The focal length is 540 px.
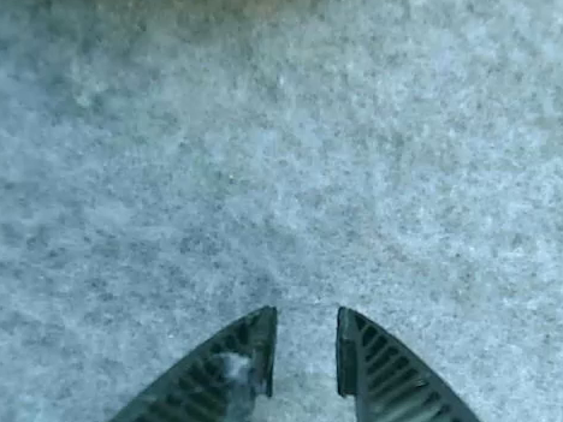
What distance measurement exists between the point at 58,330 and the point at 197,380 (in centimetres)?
4.9

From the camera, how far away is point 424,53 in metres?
0.139

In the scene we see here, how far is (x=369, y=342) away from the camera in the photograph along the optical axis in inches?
4.37

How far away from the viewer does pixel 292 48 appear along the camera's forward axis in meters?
0.138

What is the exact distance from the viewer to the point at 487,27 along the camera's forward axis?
0.460ft

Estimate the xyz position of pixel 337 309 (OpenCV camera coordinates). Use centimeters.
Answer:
(1.4, 2.4, 13.0)

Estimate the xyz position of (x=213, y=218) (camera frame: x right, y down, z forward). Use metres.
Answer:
(-0.016, 0.002, 0.132)

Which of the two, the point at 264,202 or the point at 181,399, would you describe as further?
the point at 264,202

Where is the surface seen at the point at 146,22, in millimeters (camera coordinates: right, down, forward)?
(-33, -46, 139)

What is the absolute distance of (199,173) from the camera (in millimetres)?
134

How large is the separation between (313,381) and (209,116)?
69mm

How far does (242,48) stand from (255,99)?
13mm

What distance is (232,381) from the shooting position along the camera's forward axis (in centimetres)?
9.7

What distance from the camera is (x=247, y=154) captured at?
0.135m

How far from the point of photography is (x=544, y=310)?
0.430ft

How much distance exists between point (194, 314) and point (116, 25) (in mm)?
73

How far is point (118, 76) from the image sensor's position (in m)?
0.137

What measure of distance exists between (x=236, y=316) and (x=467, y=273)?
58 mm

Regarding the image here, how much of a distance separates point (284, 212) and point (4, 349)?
0.070 m

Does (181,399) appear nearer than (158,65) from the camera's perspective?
Yes

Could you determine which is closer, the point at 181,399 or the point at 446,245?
the point at 181,399
